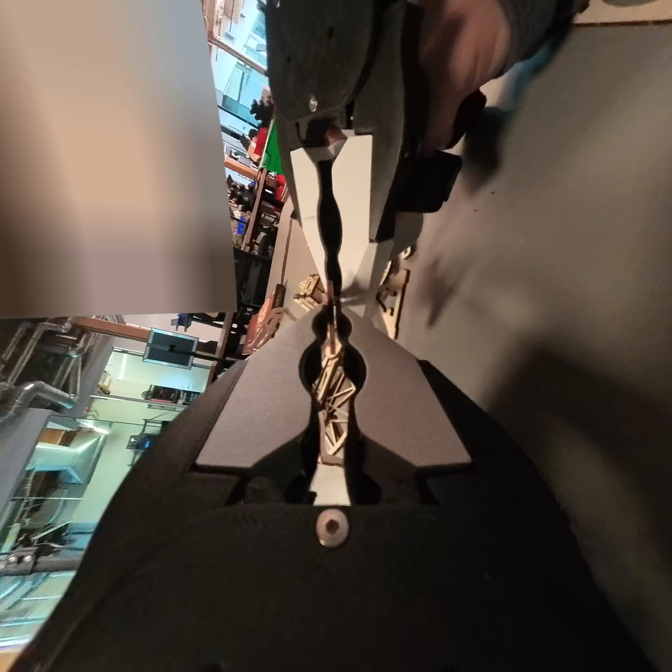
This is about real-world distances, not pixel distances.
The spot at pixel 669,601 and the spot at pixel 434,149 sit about 16.2 cm from each other.
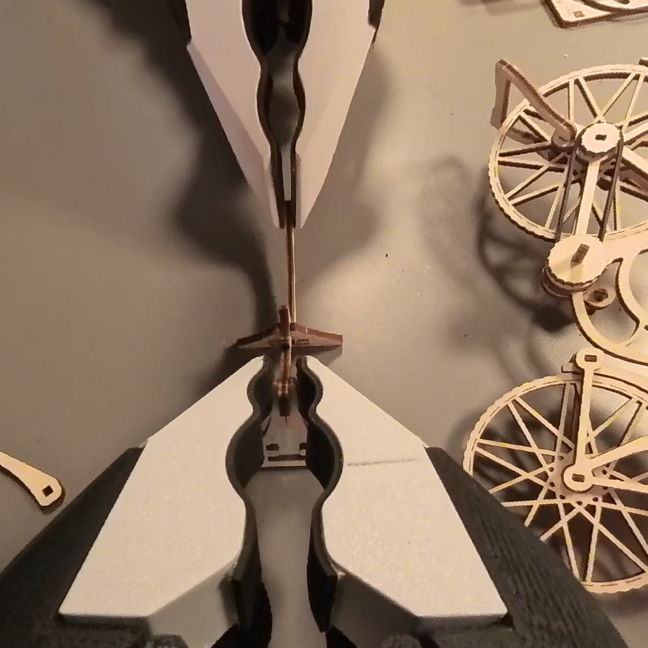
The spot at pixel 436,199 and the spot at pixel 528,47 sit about 10.0 cm from each other.
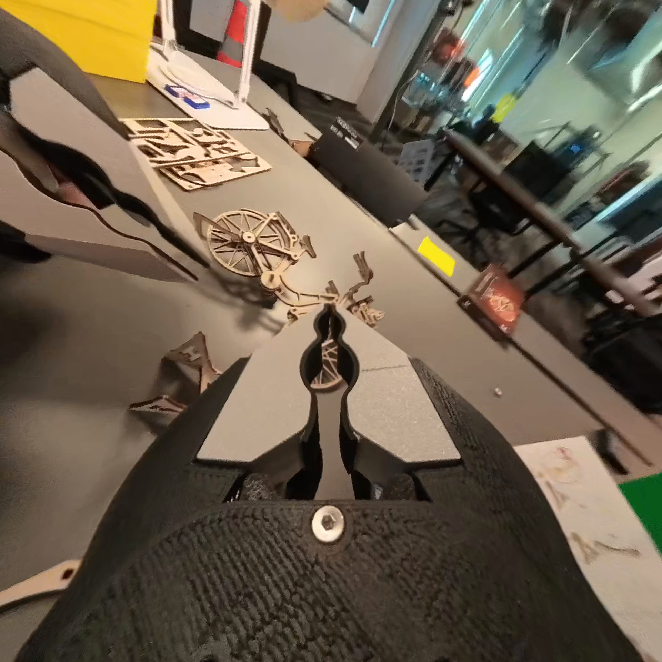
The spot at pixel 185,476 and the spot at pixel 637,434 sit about 71.7 cm from each other.
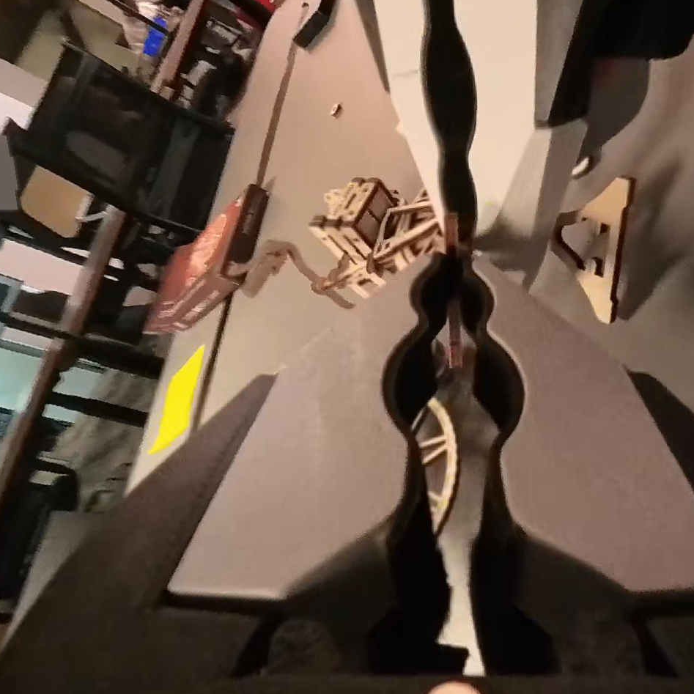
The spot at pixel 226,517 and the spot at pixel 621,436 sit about 5.4 cm from each other.
